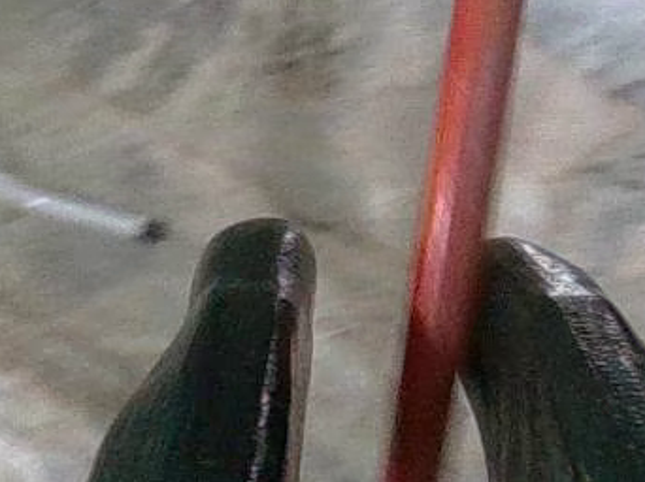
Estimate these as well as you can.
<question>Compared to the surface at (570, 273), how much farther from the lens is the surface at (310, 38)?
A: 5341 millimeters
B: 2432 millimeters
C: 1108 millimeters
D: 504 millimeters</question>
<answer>C: 1108 millimeters</answer>
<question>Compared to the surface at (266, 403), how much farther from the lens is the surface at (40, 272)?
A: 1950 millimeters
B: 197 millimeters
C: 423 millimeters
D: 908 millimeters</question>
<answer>D: 908 millimeters</answer>
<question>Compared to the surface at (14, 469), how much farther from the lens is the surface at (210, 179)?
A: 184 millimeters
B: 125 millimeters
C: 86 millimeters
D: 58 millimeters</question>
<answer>A: 184 millimeters</answer>
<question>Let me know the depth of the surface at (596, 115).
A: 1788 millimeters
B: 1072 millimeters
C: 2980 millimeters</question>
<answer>B: 1072 millimeters</answer>
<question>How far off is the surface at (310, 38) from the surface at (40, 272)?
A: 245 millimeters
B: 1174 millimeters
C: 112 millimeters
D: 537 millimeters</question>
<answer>D: 537 millimeters</answer>
